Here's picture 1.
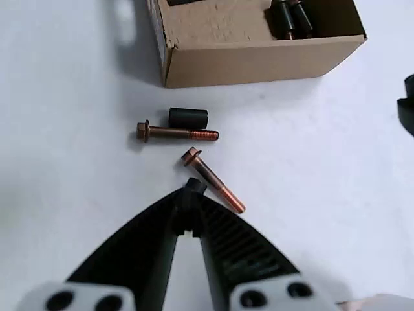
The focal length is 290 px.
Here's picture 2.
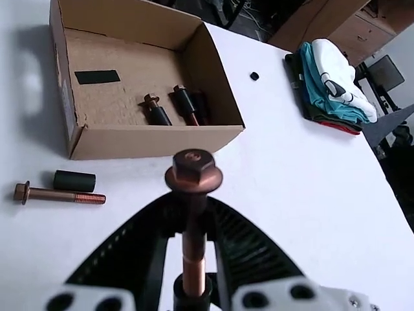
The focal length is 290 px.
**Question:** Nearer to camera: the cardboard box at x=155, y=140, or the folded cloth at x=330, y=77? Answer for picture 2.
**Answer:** The cardboard box.

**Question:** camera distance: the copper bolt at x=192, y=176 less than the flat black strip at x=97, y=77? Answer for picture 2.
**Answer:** Yep.

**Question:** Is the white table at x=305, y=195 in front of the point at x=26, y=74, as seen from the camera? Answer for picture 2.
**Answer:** Nope.

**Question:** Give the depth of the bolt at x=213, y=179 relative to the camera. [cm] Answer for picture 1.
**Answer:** Approximately 25.4cm.

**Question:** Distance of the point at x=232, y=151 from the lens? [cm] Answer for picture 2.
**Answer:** Approximately 41.8cm.

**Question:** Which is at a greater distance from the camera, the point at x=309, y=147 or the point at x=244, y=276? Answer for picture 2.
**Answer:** The point at x=309, y=147.

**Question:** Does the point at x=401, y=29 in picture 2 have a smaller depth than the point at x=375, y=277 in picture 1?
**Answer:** Nope.

